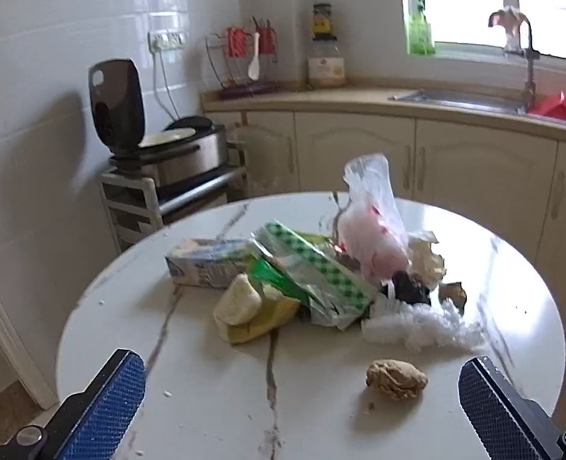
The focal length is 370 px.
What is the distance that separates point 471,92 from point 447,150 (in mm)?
571

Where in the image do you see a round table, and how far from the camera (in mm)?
(239, 432), 242 mm

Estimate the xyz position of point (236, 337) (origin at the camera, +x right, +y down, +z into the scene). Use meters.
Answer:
(-0.042, 0.095, 0.326)

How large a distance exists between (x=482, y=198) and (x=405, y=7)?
92.0cm

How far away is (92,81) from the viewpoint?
0.910 m

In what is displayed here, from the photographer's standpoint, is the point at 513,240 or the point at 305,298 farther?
the point at 513,240

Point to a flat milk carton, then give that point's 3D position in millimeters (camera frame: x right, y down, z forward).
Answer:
[208,264], at (-78, 36, 394)

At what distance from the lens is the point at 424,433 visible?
0.222 m

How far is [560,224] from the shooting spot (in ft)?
2.823

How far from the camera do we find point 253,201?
63.5cm

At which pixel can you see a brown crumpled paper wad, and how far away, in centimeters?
(396, 379), 25.3 centimeters

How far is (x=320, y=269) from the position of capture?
349 millimetres

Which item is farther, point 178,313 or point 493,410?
point 178,313

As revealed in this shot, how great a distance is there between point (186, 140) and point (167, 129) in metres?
0.230

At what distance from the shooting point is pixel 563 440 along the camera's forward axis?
0.191ft

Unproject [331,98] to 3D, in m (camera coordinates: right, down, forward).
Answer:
(0.158, -0.444, 1.217)

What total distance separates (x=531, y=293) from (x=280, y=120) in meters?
1.061

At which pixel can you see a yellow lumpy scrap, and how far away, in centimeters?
(248, 311), 32.4 centimeters

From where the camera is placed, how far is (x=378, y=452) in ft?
0.704

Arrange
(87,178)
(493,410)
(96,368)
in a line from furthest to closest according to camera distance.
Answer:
(87,178) > (96,368) > (493,410)

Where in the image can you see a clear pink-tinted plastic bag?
(369, 226)

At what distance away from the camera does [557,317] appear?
29.8cm

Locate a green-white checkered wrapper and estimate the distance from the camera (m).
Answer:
(323, 272), 0.348 m
